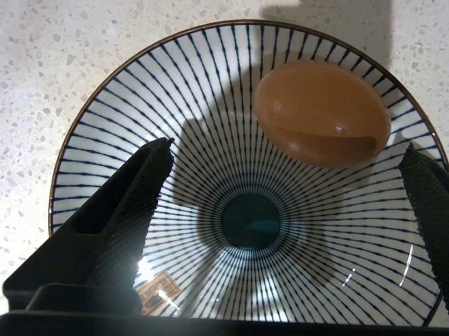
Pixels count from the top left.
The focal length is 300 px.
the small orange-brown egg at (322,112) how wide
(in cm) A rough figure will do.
Approx. 6 centimeters.
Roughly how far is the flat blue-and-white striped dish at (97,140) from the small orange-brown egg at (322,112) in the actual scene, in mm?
Approx. 102 millimeters.
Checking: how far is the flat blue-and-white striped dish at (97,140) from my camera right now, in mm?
Approx. 139 millimeters.
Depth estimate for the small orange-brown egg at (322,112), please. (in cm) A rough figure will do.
Approx. 12 centimeters.
